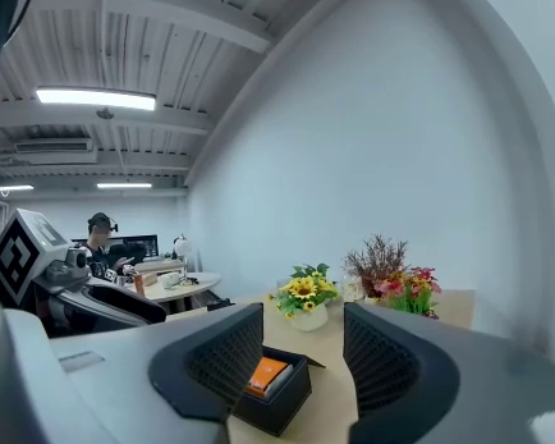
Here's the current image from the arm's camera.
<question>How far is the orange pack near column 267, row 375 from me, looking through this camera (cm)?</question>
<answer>The depth is 30.4cm.</answer>
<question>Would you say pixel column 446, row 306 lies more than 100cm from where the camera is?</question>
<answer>No.</answer>
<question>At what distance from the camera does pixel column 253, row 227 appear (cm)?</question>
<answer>It's about 198.1cm away.</answer>
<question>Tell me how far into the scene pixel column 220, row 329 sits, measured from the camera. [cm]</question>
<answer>About 7.6cm from the camera.</answer>
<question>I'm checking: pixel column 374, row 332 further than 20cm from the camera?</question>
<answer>No.</answer>
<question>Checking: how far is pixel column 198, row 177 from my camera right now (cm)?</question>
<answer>378.2cm.</answer>
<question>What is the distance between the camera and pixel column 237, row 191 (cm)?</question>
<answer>Looks like 227.1cm.</answer>
